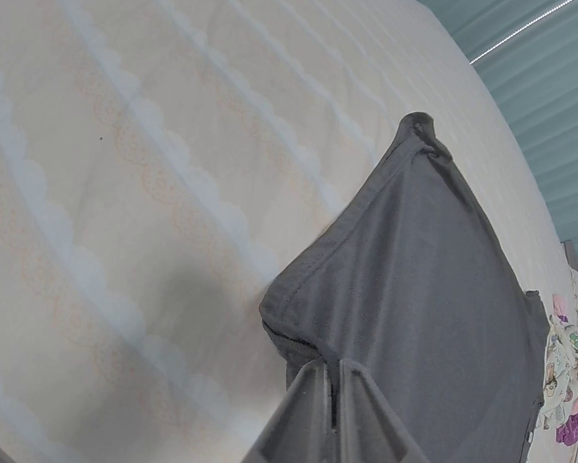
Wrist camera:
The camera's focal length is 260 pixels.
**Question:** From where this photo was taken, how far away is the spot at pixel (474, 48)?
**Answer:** The camera is 94.0 cm from the spot at pixel (474, 48).

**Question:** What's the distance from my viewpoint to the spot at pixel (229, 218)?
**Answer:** Somewhere near 15.3 cm.

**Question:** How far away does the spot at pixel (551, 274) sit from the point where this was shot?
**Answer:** It's about 55.3 cm away.

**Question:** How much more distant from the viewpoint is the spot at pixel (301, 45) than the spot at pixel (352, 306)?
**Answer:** 7.7 cm, approximately.

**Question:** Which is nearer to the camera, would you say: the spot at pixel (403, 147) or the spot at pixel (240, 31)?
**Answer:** That's the spot at pixel (240, 31).

